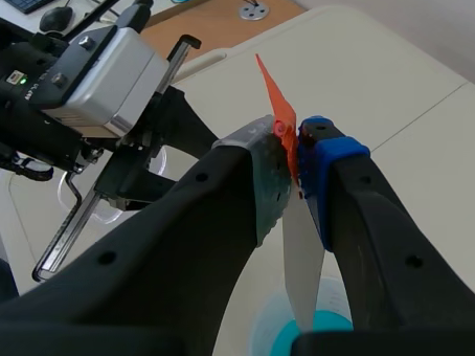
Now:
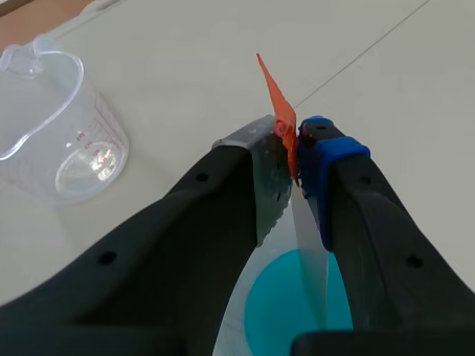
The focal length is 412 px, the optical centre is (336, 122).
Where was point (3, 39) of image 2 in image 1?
hidden
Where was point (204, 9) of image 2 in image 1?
[250, 95]
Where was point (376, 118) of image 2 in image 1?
hidden
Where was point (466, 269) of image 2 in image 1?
hidden
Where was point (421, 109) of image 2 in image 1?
[420, 202]
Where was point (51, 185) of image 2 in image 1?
hidden
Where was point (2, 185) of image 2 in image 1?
[81, 231]
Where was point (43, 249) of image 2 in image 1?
hidden
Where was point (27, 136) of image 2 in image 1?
hidden
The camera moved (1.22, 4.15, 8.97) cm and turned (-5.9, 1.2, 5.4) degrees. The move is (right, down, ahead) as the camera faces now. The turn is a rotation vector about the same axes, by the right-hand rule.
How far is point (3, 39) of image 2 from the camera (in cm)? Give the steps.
Same point in image 1: hidden, so can't triangulate
Estimated depth ≈ 75.0 cm
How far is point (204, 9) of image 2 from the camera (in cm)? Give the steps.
Same point in image 1: (250, 95)
Lens distortion: small
Corrected for the turn = (250, 95) rotated by (5.9, -1.2, -5.4) degrees = (236, 61)
Shift in y = 61 - 9 = 52 px
Pixels from centre = 61 - 122 = -61 px
Depth = (focal length × move down - pixels from centre × move ahead) / shift = (412 × 4.15 - (-61) × 8.97) / 52 = (1709.8 - (-547.17)) / 52 = 2256.97 / 52 = 43.4 cm
